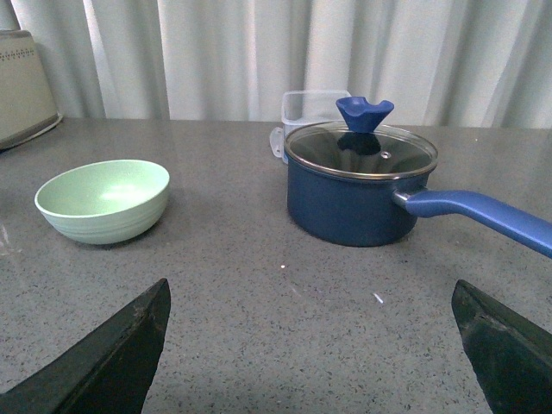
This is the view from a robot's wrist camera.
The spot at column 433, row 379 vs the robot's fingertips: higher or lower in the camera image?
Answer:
The spot at column 433, row 379 is lower in the camera image.
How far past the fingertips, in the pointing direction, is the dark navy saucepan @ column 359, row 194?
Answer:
About 22.4 cm, forward only.
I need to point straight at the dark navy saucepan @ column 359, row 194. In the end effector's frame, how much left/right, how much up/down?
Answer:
The gripper should go 7.2 cm right and 8.5 cm down.
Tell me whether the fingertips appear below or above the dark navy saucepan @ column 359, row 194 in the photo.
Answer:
In the photo, the fingertips are below the dark navy saucepan @ column 359, row 194.
